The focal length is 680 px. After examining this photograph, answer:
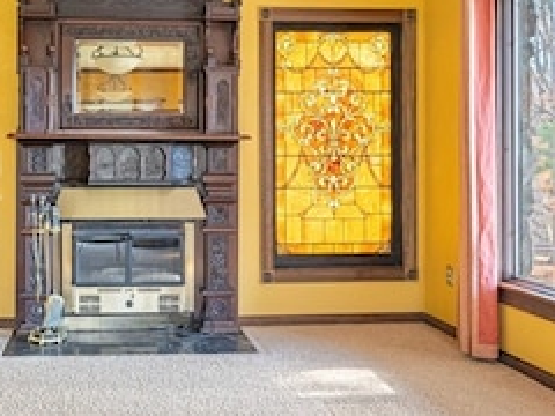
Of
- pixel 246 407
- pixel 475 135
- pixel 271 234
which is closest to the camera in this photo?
pixel 246 407

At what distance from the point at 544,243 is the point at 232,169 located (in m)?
1.88

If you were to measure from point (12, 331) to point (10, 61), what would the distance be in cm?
184

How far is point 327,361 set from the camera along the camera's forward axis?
13.4ft

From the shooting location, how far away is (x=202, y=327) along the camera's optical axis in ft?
15.1

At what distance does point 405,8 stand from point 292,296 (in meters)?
2.22

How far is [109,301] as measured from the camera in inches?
176

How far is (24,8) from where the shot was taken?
4220 mm

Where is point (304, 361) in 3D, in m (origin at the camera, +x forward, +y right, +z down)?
(4.08, 0.12, 0.87)

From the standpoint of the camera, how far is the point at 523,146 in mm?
4255

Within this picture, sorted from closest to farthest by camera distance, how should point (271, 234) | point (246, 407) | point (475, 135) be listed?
1. point (246, 407)
2. point (475, 135)
3. point (271, 234)

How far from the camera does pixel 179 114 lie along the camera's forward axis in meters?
4.62

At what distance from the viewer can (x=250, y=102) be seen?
478 centimetres

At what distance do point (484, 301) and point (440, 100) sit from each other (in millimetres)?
1421

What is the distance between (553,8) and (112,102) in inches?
105

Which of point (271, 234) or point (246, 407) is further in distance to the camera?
point (271, 234)

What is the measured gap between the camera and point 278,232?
16.3 feet

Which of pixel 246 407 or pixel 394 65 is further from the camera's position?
pixel 394 65

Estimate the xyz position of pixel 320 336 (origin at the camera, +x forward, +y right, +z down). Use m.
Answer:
(4.66, 0.24, 0.83)

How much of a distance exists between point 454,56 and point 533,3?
64 centimetres

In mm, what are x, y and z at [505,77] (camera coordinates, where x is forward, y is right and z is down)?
(4263, 1287, -780)

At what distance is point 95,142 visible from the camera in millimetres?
4416
